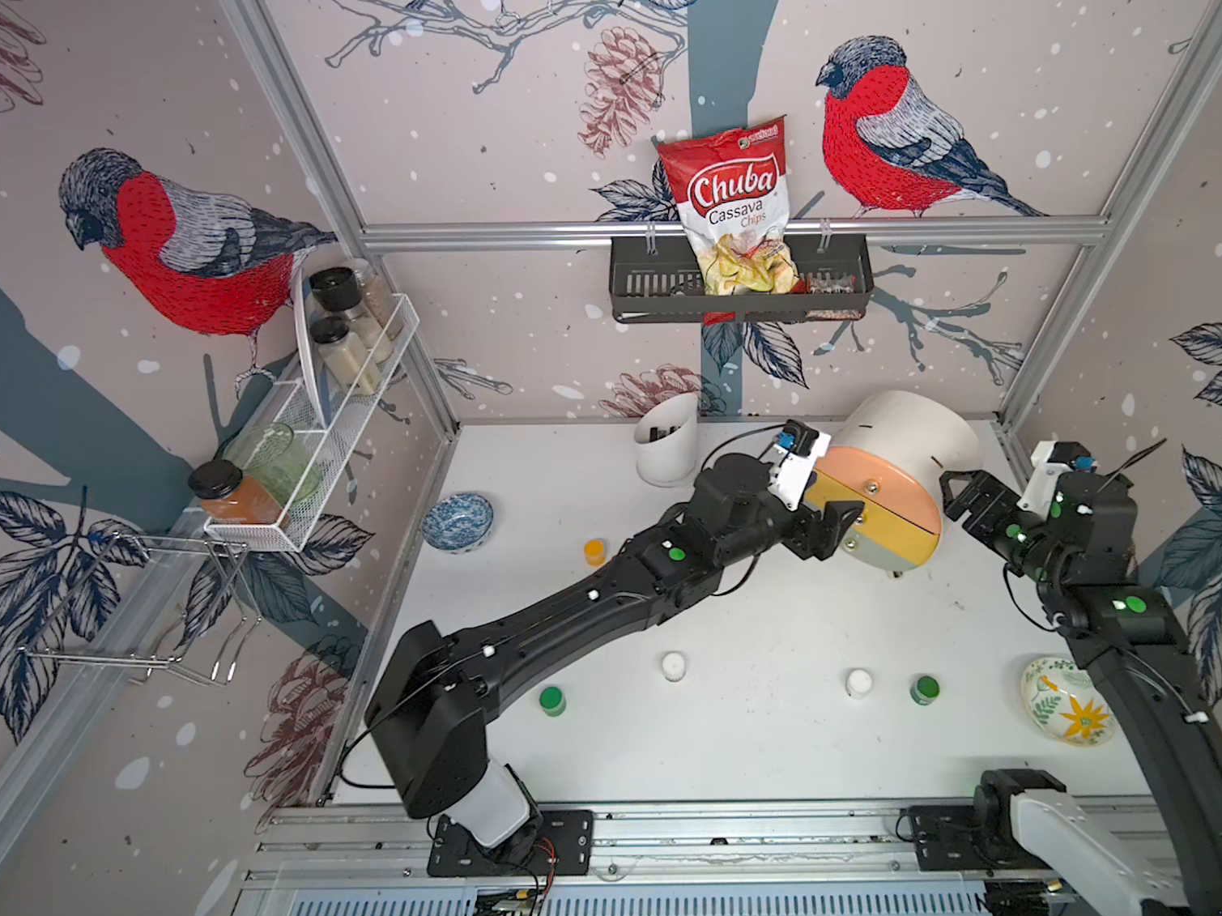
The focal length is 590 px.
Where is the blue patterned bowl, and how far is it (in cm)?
(459, 522), 104.8 cm
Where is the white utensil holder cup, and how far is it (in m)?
(666, 429), 1.108 m
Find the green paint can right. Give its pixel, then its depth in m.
(926, 691), 0.839 m
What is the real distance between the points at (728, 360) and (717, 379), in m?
0.055
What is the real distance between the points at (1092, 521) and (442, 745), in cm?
56.1
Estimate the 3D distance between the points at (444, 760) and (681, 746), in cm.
47.3
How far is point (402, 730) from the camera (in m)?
0.449
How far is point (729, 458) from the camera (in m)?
0.581
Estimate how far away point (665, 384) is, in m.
1.222
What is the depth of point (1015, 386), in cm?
120.3
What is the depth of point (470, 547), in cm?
98.3
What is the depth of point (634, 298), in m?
0.937
